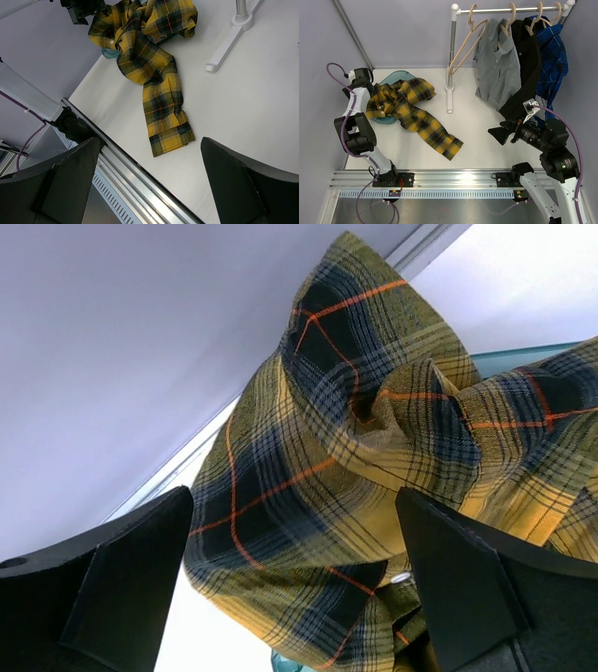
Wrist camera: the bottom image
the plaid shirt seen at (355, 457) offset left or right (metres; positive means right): 0.022
